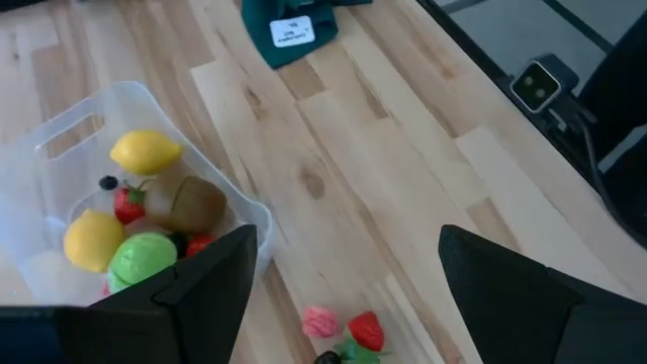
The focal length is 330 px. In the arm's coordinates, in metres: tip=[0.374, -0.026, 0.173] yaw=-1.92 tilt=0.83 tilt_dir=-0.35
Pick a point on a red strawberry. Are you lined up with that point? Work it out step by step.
Red strawberry: pixel (366, 331)
Where the gripper would land if it went straight down: (340, 309)
Gap right in the image ~ 0.017 m
Gap up in the image ~ -0.018 m
Image right, in the arm's axes = (cos(yaw), sin(yaw)) = (cos(-1.92), sin(-1.92)) = (-0.342, -0.940)
Image up, in the arm's axes = (-sin(yaw), cos(yaw)) = (0.940, -0.342)
Move = gap right * image right + gap up * image up = 0.017 * (-0.342, -0.940) + (-0.018) * (0.940, -0.342) = (-0.023, -0.010) m
New position = tip + move = (0.374, -0.026) + (-0.023, -0.010) = (0.351, -0.036) m
Distance to move = sqrt((-0.023)**2 + (-0.010)**2) = 0.025 m
Lined up (within 0.02 m)? 0.025 >= 0.02, so no
